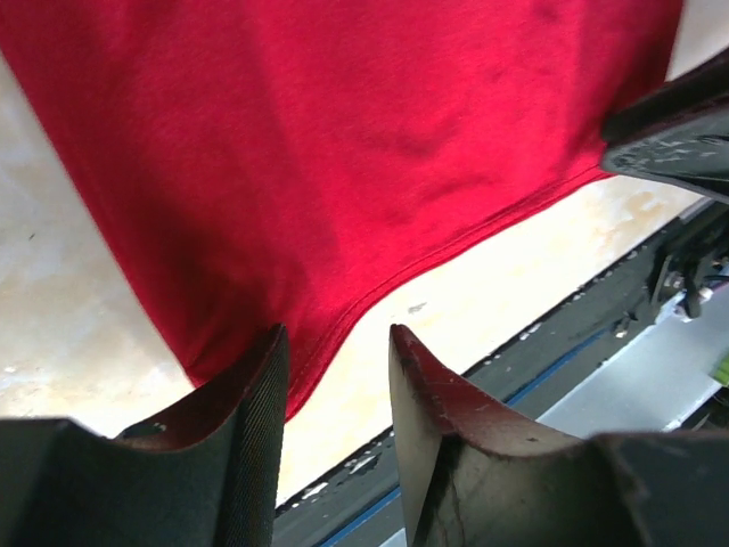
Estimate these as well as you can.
Operator: What's the left-right separation from the fingertips to the cloth at pixel (302,141)? (Unit: centimeters)
Robot: left 1.1
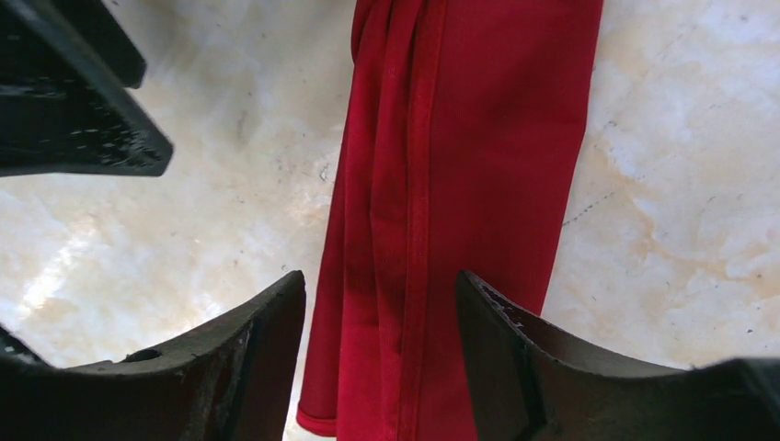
Operator: What's the left-right separation from the fingertips to the red cloth at pixel (466,112)? (Unit: centimeters)
Robot: right 3.2
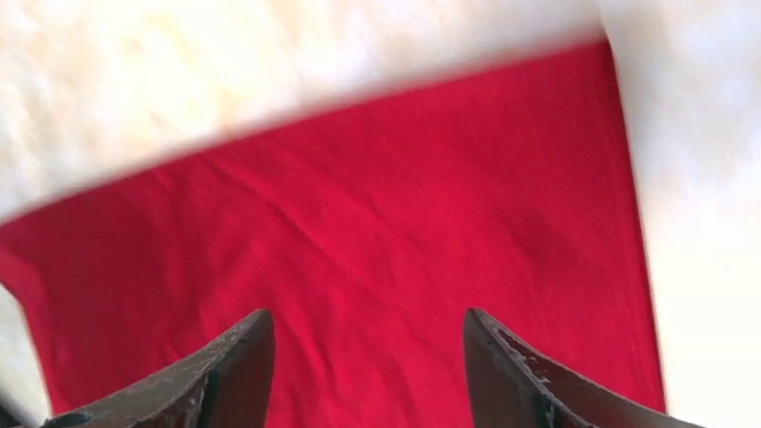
Operator: What's the left-right separation from the fingertips to the cloth at pixel (433,202)? (Unit: centimeters)
Robot: right 2.7
